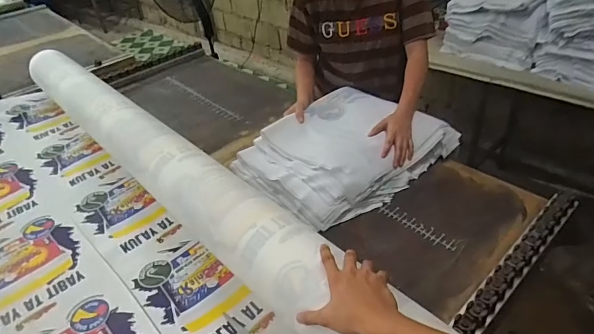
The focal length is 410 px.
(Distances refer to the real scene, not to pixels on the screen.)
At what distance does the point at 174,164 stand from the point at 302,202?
32.0 cm

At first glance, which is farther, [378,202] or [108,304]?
[378,202]

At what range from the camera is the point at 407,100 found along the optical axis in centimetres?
120.3

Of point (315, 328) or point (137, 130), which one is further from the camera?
point (137, 130)

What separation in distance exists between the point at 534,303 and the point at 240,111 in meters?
1.304

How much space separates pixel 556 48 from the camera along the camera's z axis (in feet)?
5.711

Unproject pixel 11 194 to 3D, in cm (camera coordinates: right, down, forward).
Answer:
(-82.9, 8.0, 119.3)

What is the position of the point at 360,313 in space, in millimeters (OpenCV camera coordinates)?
(83, 192, 540)

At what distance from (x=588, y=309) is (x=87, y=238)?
1.881 metres

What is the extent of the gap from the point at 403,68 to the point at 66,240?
3.608ft

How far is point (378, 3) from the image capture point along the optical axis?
128.5cm

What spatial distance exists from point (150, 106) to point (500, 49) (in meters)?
1.570

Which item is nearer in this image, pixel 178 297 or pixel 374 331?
pixel 374 331

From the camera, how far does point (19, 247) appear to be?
1.017 metres

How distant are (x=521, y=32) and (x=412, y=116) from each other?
3.292ft

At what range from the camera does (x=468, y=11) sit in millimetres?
1945

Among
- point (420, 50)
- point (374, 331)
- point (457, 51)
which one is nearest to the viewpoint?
point (374, 331)

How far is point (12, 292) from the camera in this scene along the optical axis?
90.5 cm

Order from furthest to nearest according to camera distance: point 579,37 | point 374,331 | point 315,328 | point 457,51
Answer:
point 457,51, point 579,37, point 315,328, point 374,331

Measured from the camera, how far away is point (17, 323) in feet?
2.745

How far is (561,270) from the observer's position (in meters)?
1.785

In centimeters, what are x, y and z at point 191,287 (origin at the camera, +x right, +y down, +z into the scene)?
(-22.5, 25.7, 87.6)

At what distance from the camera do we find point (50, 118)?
152.8 cm
